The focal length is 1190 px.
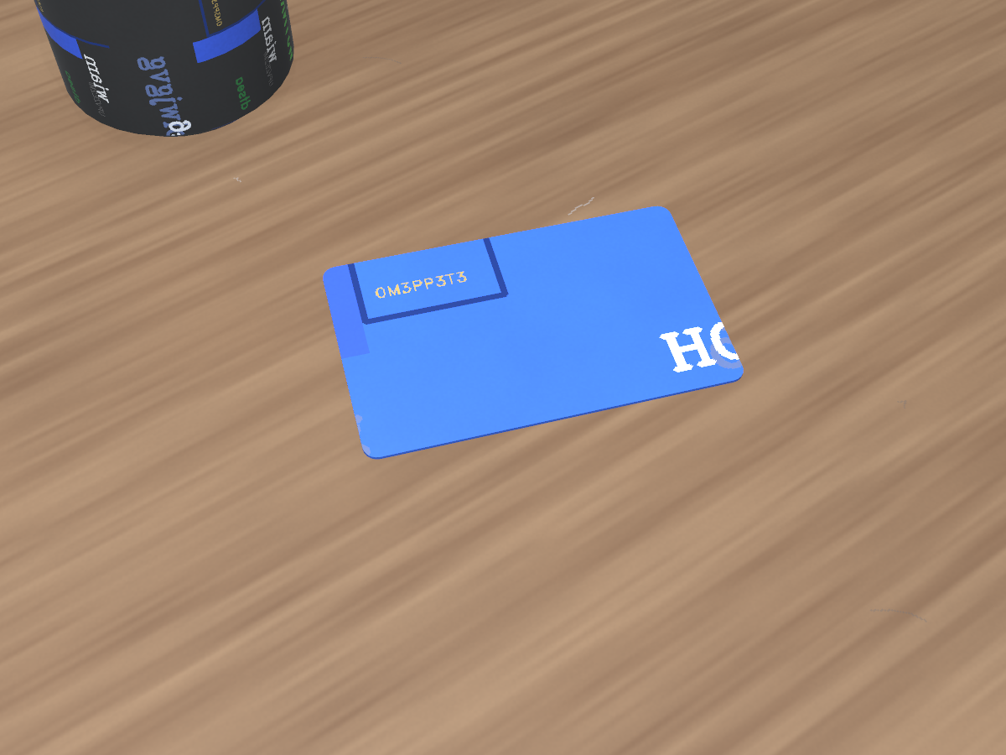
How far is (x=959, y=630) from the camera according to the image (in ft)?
0.756

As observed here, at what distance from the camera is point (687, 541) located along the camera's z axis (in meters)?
0.241

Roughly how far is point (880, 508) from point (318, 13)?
0.204 metres

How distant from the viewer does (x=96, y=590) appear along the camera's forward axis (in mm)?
232

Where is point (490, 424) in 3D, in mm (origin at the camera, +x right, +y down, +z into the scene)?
(-3, 10, 255)

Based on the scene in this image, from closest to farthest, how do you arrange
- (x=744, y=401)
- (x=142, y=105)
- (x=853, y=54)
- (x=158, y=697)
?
(x=158, y=697)
(x=744, y=401)
(x=142, y=105)
(x=853, y=54)

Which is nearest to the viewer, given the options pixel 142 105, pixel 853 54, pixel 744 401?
pixel 744 401

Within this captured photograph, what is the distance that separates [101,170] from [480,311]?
0.345ft

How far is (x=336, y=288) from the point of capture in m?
0.276

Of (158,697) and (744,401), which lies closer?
(158,697)

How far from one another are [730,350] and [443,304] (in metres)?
0.066

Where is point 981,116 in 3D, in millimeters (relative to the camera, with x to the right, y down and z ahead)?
(126, -69, 315)

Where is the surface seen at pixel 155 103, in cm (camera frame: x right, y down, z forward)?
(-8.4, -6.6, 28.9)

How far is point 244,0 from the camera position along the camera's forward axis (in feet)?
0.916

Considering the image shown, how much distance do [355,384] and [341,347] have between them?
1.1 cm

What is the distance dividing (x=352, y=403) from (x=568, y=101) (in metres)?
0.110

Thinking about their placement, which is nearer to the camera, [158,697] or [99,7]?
[158,697]

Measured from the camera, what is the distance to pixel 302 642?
0.745ft

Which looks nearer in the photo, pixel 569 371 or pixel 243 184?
pixel 569 371

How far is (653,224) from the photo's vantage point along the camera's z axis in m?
0.289

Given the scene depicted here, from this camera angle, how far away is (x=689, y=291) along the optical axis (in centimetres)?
27.7

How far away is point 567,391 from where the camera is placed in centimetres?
26.1

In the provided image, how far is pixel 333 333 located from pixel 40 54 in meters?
0.128
